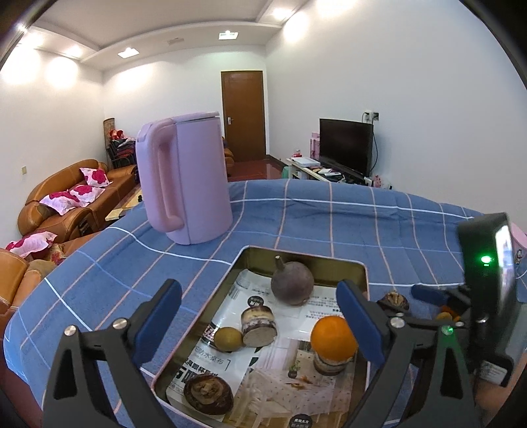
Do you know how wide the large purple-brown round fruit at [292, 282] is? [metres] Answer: About 0.047 metres.
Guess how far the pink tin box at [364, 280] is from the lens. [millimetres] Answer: The pink tin box at [364, 280] sits about 189 millimetres away.
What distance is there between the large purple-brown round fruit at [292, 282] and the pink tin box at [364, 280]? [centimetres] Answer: Around 7.9 centimetres.
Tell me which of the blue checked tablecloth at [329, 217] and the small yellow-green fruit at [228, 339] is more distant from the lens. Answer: The blue checked tablecloth is the more distant one.
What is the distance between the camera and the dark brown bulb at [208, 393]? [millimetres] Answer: Close to 111 millimetres.
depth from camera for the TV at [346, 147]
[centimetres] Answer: 158.5 centimetres from the camera.
